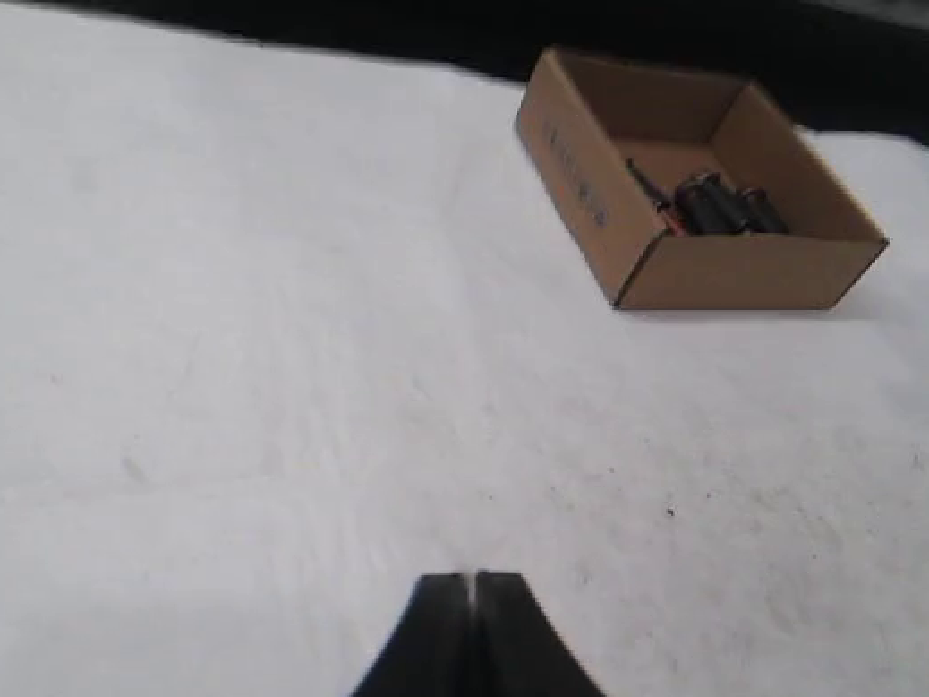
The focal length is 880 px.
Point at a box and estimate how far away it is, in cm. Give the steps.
Pixel: (775, 267)
Edge pixels: (539, 170), (873, 223)
Apparent size = √((873 - 539)² + (223 - 170)²) = 338 px
True size ≈ 17.8 cm
Depth = focal length · true size / apparent size = 880 · 17.8 / 338 = 46.3 cm
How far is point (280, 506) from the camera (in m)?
0.28
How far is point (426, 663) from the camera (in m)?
0.09
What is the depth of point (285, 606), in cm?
26.2
